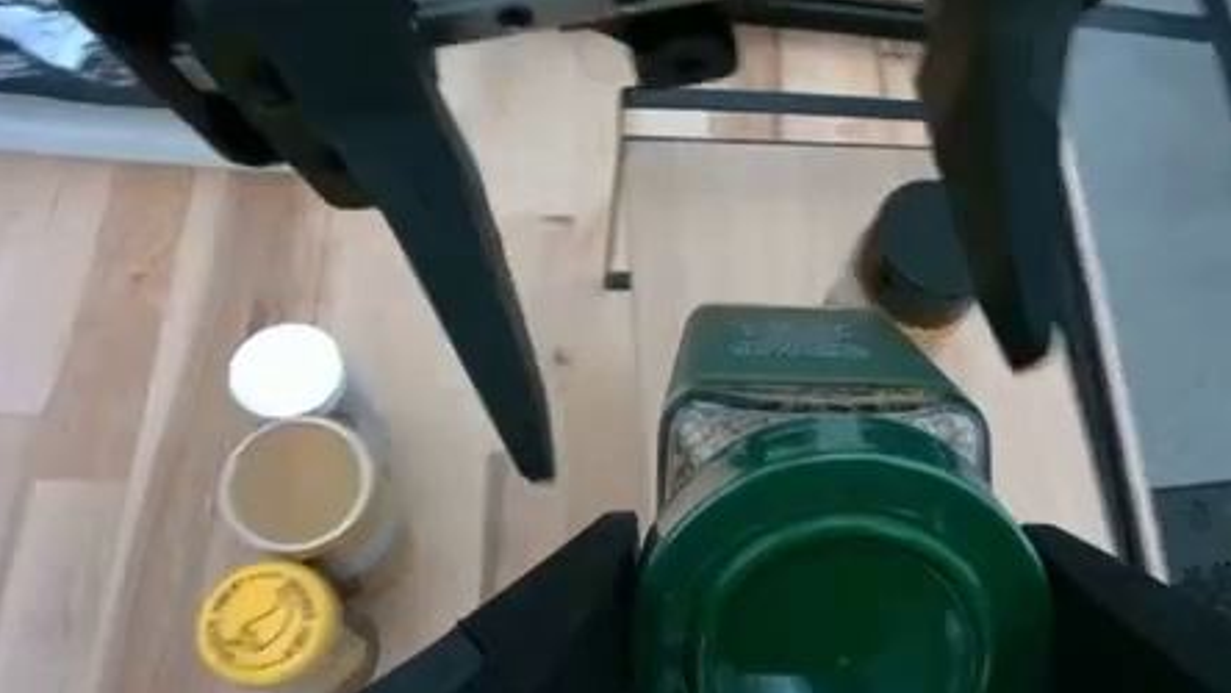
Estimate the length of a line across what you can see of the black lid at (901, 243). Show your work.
True size: about 4.5 cm
Endpoints: (887, 195), (928, 327)
Apparent size = sqrt((928 - 887)^2 + (327 - 195)^2) = 138 px
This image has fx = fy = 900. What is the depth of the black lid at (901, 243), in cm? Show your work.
Distance from the camera = focal length * true size / apparent size = 900 * 4.5 / 138 = 29.3 cm
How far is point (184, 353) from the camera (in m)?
0.488
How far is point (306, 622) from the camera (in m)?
0.349
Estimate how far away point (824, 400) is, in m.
0.107
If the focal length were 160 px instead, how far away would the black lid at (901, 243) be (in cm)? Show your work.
Distance from the camera = focal length * true size / apparent size = 160 * 4.5 / 138 = 5.2 cm
